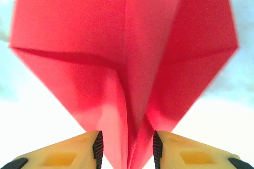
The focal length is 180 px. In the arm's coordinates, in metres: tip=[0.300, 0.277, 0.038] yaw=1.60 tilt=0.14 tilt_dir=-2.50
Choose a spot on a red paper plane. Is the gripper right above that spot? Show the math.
Red paper plane: at (118, 41)
Spot straight below the gripper: (131, 114)
Error right in the image: about -0.008 m
Error up in the image: about 0.046 m
Image right, in the arm's axes = (cos(yaw), sin(yaw)) = (cos(1.60), sin(1.60)) = (-0.029, 1.000)
Image up, in the arm's axes = (-sin(yaw), cos(yaw)) = (-1.000, -0.029)
Move = error right * image right + error up * image up = -0.008 * (-0.029, 1.000) + 0.046 * (-1.000, -0.029) = (-0.046, -0.009) m
Target = tip + move = (0.300, 0.277) + (-0.046, -0.009) = (0.254, 0.268) m
Distance to move = sqrt((-0.046)^2 + (-0.009)^2) = 0.047 m
Lined up (within 0.02 m)? 0.047 >= 0.02, so no
